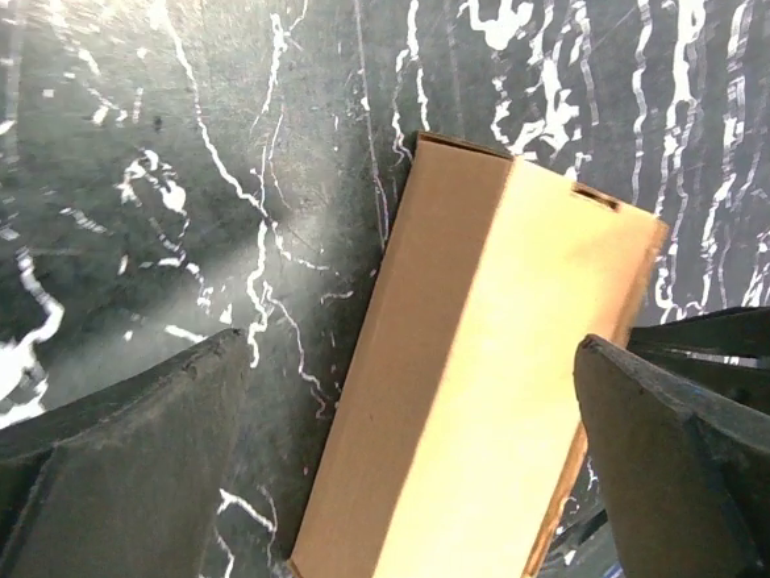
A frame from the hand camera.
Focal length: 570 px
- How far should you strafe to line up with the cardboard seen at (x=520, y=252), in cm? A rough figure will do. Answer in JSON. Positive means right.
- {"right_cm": 4}
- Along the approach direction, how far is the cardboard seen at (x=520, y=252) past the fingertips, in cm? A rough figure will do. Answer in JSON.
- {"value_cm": 4}
